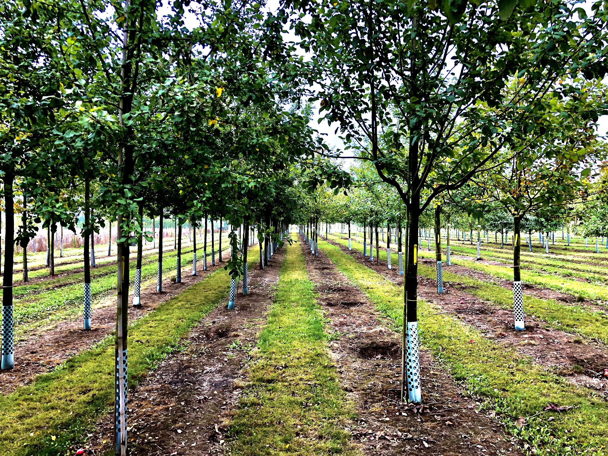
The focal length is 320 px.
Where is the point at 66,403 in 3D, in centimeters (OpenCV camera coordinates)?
(-392, 291, 525)

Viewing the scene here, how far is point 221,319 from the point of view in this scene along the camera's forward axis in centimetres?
1032

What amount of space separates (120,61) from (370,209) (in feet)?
58.8

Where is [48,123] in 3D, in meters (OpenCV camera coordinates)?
(-2.55, -1.04, 3.17)

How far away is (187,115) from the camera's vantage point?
293 cm

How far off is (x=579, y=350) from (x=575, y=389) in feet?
6.95

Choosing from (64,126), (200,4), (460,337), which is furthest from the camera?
(460,337)

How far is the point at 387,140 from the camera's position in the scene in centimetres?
551

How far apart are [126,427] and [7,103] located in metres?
4.52

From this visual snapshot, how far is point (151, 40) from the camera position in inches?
132

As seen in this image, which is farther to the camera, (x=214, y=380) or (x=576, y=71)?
(x=214, y=380)

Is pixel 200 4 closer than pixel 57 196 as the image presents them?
No

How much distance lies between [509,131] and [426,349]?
5392 millimetres

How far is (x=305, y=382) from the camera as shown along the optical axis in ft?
19.9

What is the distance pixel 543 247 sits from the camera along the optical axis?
36.1m

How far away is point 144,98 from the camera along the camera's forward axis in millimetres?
3436

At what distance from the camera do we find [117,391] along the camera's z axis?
4062mm

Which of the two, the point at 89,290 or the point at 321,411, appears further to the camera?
the point at 89,290

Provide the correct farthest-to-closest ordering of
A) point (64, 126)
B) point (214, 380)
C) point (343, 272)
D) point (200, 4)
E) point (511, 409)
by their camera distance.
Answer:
point (343, 272) > point (214, 380) > point (511, 409) > point (200, 4) > point (64, 126)

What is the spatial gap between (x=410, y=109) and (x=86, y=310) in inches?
380

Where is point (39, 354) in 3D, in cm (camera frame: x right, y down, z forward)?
(-605, 289, 727)

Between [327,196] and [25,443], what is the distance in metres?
27.4

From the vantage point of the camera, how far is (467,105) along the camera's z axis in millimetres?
4672
